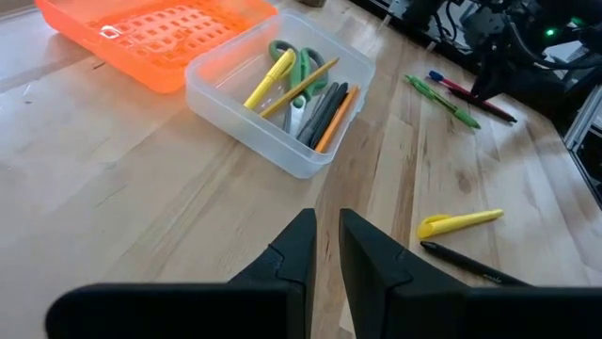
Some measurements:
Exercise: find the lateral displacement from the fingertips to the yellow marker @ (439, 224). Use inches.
Roughly 4.4 in right.
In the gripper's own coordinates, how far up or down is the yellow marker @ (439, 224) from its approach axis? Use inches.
Shift 3.3 in down.
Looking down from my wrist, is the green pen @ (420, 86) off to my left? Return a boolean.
false
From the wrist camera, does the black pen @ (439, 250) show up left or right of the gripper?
The answer is right.
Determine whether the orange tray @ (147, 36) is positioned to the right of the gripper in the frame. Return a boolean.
false
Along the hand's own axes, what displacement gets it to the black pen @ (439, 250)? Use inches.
Shift 4.2 in right, 3.8 in down and 4.9 in forward.
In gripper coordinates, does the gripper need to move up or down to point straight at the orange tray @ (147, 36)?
The gripper should go up.
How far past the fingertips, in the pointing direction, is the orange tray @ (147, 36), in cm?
About 22.0 cm, forward only.
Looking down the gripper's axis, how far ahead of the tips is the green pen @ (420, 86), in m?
0.401 m or so.
